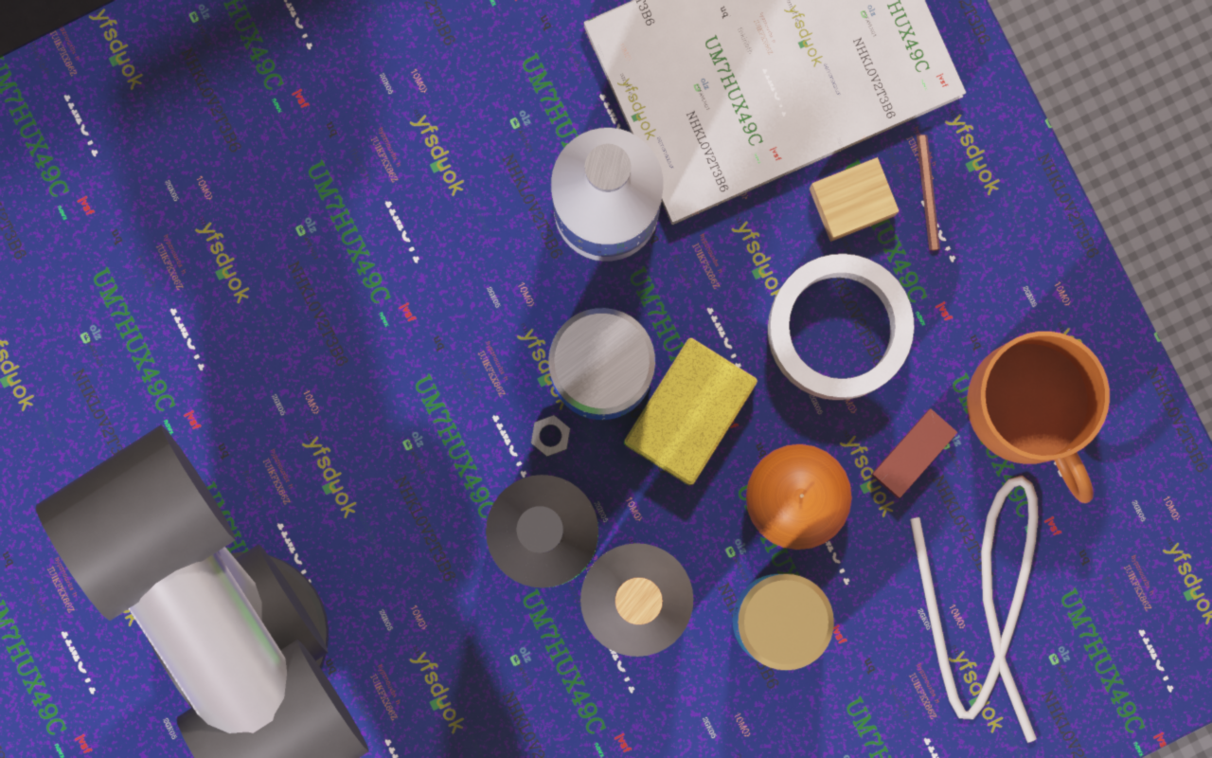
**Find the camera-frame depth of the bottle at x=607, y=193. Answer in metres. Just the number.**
2.63

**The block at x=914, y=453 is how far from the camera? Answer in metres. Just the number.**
2.87

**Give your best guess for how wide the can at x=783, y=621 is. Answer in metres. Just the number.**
0.07

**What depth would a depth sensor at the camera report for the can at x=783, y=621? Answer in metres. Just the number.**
2.77

